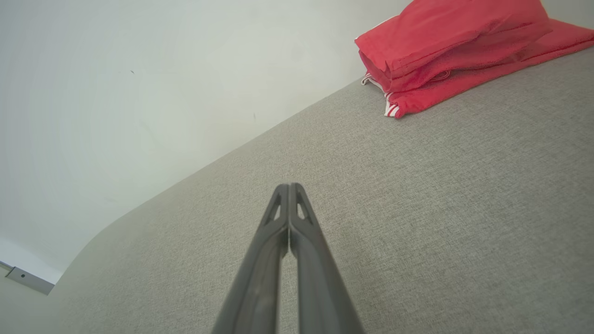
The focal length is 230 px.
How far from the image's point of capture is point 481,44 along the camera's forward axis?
22.1cm

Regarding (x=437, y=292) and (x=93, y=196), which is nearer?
(x=437, y=292)

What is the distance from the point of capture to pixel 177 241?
0.286 meters

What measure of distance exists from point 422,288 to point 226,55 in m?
0.597

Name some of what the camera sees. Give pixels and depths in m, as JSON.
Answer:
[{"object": "garment", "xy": [454, 46], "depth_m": 0.218}]

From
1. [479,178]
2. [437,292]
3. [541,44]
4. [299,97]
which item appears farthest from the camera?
[299,97]

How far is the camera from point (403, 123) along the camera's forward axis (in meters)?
0.250

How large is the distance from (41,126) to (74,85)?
0.178 m

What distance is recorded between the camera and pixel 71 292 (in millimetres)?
334

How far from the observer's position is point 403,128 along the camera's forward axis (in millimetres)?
243

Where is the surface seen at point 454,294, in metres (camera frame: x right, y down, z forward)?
(0.093, 0.065, 0.133)

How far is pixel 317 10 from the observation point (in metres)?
0.501

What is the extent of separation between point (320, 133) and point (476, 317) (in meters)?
0.258

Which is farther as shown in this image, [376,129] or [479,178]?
[376,129]

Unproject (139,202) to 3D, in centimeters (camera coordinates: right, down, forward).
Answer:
(-52.5, 6.0, 75.0)

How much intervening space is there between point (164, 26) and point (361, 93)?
47.0 centimetres

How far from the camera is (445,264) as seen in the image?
145 mm

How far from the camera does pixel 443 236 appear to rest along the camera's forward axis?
0.155 m
